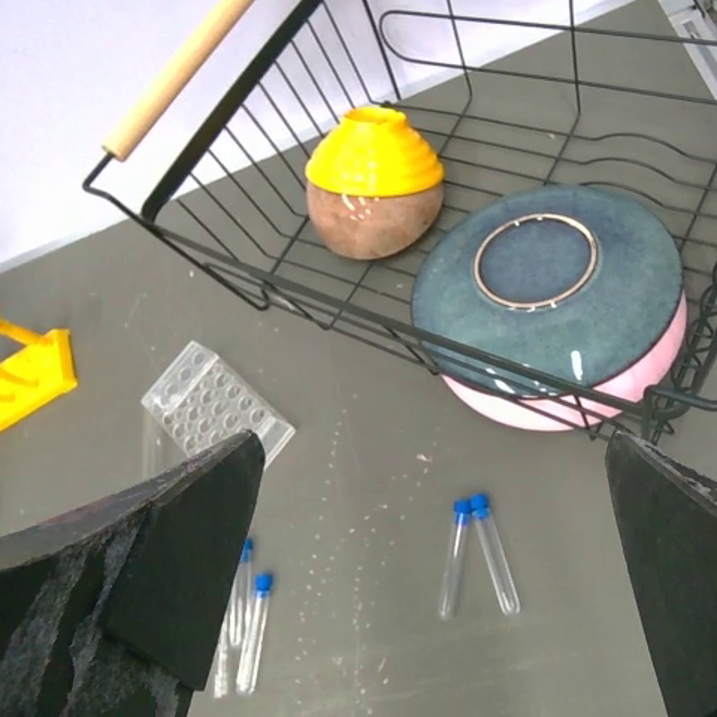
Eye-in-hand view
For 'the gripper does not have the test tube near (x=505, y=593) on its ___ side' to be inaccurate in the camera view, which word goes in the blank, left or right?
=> right
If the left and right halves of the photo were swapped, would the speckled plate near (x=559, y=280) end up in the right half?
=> no
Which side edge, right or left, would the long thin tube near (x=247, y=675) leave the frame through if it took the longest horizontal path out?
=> right
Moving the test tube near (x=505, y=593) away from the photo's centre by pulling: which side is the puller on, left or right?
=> right
